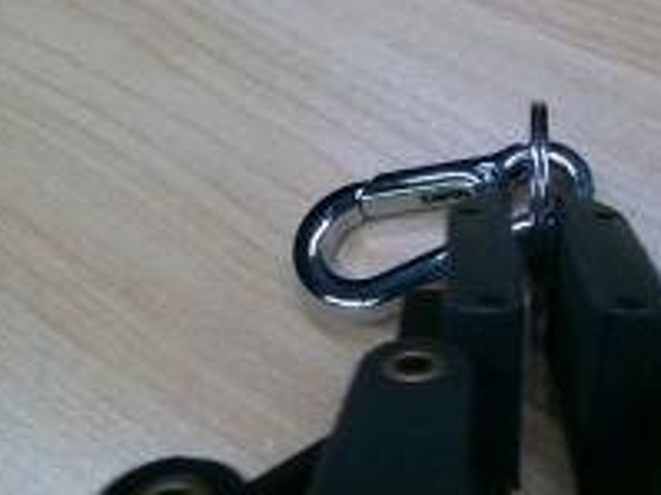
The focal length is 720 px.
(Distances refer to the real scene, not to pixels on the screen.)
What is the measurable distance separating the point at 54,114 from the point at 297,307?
65 mm

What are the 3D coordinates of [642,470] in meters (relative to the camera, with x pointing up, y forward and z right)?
(-0.024, 0.072, 0.033)

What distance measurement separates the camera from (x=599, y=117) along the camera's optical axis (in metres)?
0.120

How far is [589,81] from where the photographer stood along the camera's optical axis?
124 millimetres

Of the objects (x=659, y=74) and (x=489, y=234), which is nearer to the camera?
(x=489, y=234)

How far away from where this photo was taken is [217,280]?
0.124 meters

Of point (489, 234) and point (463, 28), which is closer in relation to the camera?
point (489, 234)

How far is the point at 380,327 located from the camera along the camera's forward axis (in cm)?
11.1

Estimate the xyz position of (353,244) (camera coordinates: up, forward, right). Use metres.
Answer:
(0.001, 0.120, 0.004)

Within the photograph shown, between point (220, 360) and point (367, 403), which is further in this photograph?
point (220, 360)

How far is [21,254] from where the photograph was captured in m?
0.135

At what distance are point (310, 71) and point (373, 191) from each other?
0.115ft

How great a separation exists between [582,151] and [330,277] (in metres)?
0.047

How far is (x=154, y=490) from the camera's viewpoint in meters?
0.065

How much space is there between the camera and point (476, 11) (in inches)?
5.36

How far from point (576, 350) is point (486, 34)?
76 millimetres

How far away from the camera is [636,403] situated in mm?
71

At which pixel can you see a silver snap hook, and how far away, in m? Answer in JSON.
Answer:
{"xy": [353, 217], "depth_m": 0.121}

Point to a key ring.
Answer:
(539, 127)
